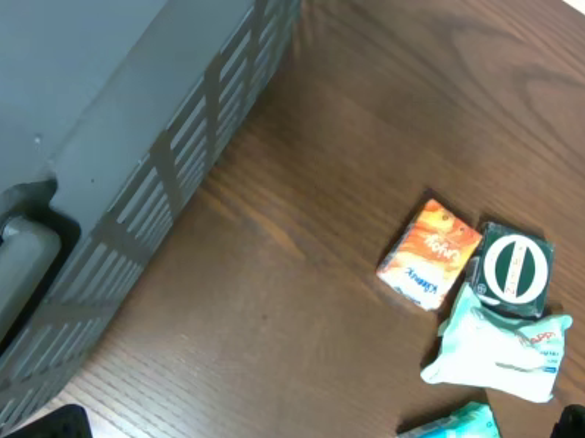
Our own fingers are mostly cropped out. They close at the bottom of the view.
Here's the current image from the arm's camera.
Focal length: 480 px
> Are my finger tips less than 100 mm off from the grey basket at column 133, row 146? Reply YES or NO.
YES
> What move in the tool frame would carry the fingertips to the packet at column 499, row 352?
right by 138 mm / down by 148 mm / forward by 228 mm
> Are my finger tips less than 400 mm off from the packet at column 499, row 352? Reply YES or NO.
YES
